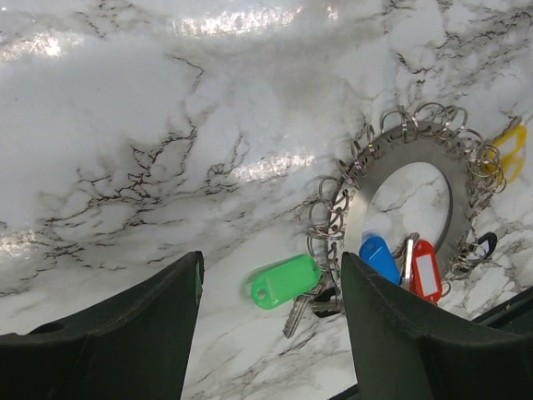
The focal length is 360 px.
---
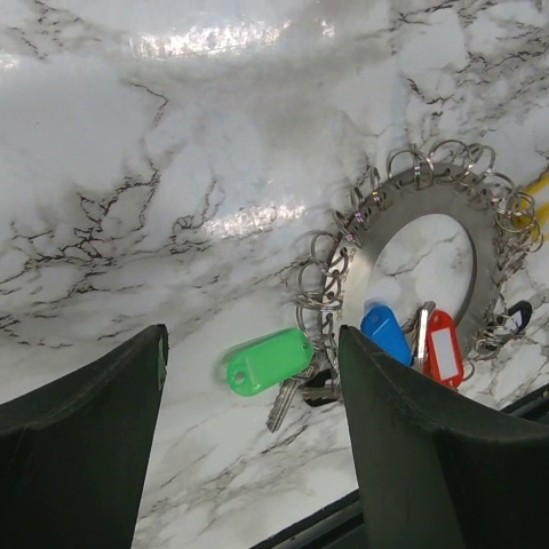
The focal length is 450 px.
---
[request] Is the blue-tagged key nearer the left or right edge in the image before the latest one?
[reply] Right.
